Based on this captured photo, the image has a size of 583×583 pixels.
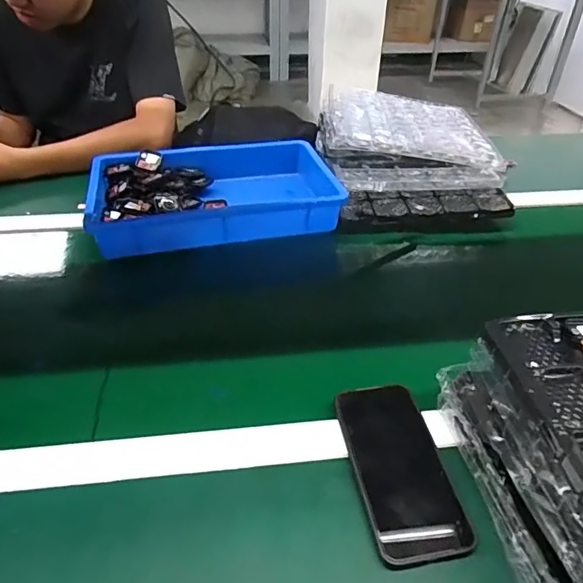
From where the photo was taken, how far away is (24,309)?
132.6 centimetres

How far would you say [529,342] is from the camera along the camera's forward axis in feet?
1.32

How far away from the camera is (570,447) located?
0.32 metres

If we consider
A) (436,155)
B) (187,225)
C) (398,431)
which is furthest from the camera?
(436,155)

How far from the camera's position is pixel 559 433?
325 millimetres

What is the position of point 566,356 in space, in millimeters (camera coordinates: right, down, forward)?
(221, 52, 391)

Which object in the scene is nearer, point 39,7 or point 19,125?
point 39,7

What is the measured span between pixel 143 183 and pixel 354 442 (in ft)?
1.77

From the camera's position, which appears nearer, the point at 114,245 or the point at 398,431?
the point at 398,431

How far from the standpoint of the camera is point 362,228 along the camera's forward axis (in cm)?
77.2

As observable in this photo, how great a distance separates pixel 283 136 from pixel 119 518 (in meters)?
0.71

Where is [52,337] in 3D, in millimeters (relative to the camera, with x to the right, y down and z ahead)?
(-717, 137, 1463)

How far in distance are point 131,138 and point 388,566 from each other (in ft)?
2.81

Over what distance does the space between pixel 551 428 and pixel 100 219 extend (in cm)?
60.6

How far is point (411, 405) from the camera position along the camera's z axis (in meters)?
0.47

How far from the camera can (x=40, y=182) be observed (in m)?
1.00

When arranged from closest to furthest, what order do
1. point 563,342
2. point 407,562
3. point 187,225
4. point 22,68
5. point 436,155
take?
point 407,562 < point 563,342 < point 187,225 < point 436,155 < point 22,68

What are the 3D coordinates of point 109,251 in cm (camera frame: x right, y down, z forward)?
(-25.9, -5.7, 69.6)

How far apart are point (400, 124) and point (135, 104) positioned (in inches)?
20.18

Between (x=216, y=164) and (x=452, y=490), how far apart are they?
2.102ft

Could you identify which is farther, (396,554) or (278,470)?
(278,470)

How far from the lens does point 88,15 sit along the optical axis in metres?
0.90

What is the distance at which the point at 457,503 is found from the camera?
398mm
